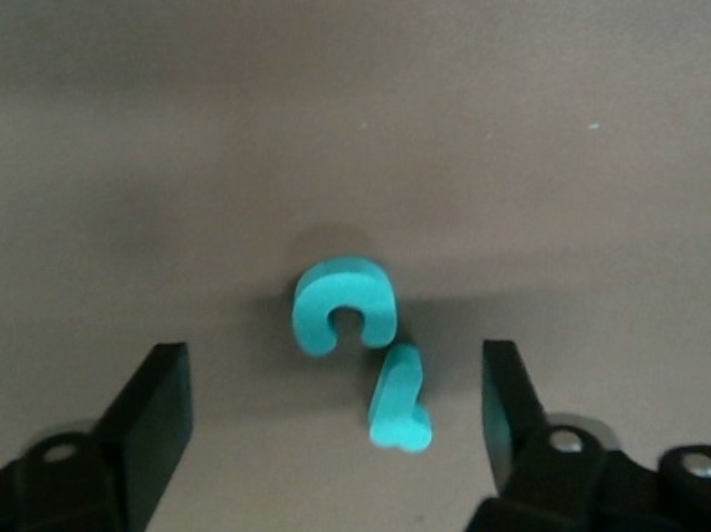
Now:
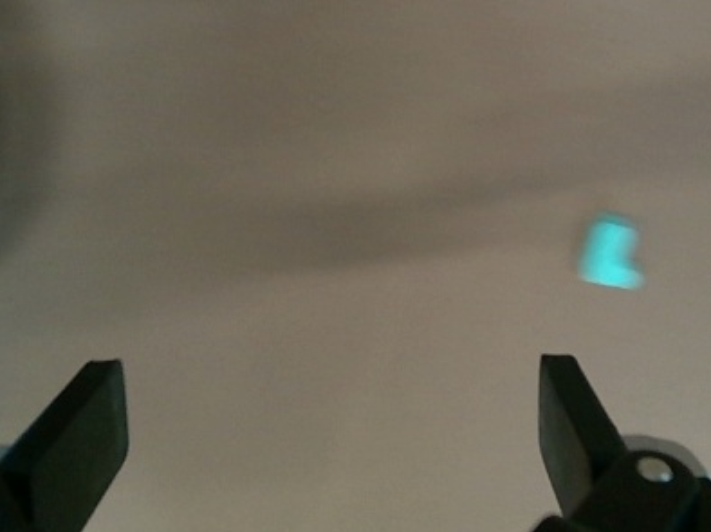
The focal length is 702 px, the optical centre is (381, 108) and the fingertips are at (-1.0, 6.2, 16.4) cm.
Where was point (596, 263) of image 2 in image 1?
[386, 418]
